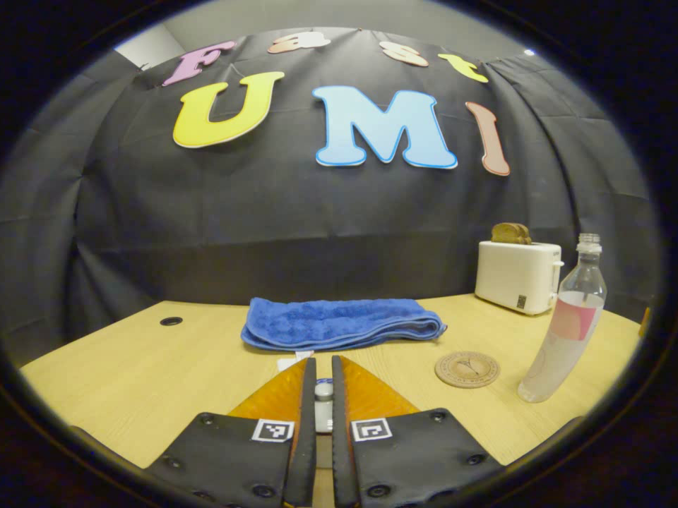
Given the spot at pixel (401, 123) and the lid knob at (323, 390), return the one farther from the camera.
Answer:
the spot at pixel (401, 123)
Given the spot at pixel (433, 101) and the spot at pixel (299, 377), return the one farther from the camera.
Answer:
the spot at pixel (433, 101)
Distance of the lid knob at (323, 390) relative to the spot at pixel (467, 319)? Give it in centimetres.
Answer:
approximately 43.4 centimeters
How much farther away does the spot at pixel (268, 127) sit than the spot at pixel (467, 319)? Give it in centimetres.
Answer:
approximately 9.1 centimeters
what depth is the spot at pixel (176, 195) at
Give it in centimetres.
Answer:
approximately 48.3 centimeters
